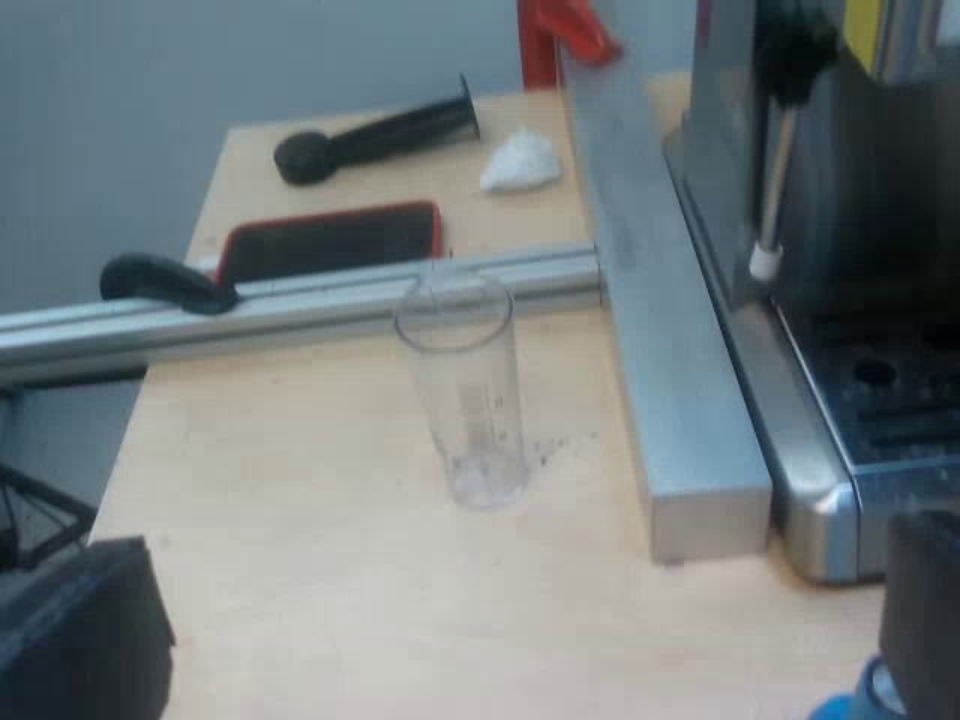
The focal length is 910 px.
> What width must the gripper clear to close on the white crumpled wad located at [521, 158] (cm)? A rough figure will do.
5
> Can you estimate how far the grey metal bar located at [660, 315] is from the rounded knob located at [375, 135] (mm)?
337
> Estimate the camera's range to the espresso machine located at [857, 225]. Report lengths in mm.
434
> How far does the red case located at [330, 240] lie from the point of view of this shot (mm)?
611
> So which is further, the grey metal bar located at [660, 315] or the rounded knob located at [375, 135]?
rounded knob
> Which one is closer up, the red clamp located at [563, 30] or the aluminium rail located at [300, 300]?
aluminium rail
